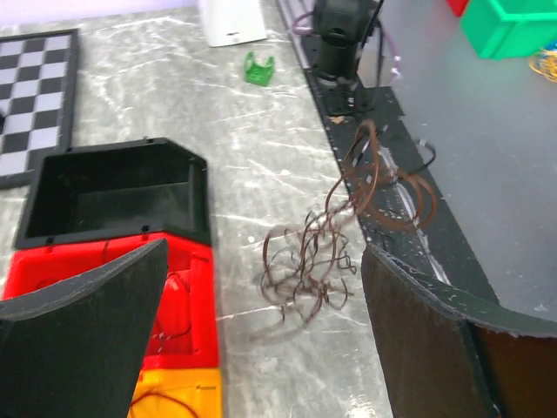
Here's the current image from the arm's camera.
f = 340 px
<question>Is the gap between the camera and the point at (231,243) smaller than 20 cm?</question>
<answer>nope</answer>
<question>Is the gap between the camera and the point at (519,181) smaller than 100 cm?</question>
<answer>yep</answer>
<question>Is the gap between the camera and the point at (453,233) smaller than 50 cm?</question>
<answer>yep</answer>
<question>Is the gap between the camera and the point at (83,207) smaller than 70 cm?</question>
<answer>yep</answer>
